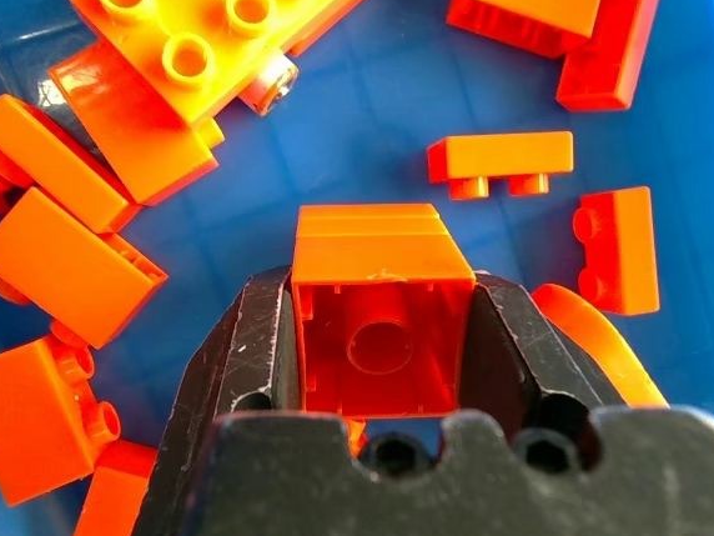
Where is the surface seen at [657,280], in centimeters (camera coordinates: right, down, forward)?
(7.8, 0.3, 13.0)

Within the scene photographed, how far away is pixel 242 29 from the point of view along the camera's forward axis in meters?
0.09

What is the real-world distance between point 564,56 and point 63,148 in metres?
0.13

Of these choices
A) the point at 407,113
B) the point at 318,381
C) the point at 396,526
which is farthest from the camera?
the point at 407,113

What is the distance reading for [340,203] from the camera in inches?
5.23

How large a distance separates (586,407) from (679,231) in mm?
102

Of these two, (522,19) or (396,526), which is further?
(522,19)

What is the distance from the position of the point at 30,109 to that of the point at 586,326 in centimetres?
13.8

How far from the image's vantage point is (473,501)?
0.05 m

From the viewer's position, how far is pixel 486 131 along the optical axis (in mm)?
137

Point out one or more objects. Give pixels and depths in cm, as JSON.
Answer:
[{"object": "square orange brick", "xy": [380, 291], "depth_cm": 9.2}]

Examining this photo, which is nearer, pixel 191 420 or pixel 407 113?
pixel 191 420

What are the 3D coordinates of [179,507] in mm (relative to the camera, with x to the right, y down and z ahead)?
(-22, 30, 60)

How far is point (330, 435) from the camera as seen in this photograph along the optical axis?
0.192 feet

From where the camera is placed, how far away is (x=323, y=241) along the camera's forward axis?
4.05 inches

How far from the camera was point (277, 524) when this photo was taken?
4.8cm

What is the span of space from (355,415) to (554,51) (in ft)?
0.35

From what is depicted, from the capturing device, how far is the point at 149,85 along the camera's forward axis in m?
0.10
